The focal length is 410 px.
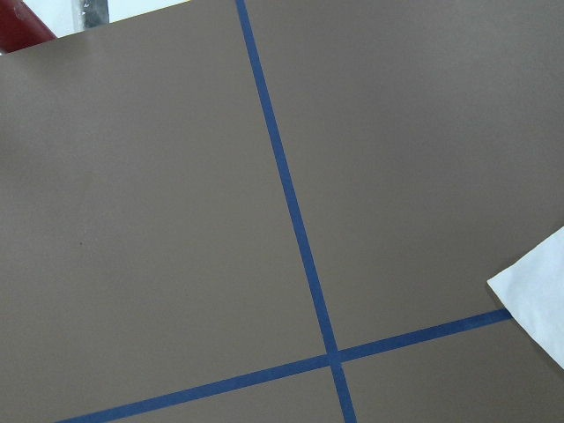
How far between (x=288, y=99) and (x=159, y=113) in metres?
0.135

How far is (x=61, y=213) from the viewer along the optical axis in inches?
16.04

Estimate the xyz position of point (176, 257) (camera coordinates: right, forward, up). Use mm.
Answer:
(-100, 387, -41)

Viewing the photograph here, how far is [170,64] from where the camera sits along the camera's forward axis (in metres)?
0.437

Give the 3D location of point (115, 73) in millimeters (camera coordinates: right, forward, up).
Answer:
(-180, 440, 151)

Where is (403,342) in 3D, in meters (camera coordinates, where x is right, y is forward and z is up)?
(0.104, 0.352, -0.110)

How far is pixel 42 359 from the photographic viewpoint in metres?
0.375

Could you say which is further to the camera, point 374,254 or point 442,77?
point 442,77

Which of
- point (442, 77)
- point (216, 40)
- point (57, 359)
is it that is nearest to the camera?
point (57, 359)

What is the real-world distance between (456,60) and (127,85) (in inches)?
13.42

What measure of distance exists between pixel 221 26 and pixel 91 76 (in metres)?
0.151

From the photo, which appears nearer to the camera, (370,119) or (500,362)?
(500,362)

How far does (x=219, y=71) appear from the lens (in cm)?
43.0

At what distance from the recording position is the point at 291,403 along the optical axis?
0.349 metres

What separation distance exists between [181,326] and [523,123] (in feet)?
1.219

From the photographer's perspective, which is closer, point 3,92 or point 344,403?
point 344,403

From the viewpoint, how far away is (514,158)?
0.381 meters

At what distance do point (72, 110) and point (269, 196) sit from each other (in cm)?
23.3

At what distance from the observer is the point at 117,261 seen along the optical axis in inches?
15.40

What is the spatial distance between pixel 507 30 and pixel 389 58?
0.122 metres

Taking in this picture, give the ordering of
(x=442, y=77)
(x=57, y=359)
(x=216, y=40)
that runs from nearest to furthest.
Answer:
1. (x=57, y=359)
2. (x=442, y=77)
3. (x=216, y=40)

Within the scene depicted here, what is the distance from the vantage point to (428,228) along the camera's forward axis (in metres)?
0.373

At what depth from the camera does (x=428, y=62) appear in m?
0.412
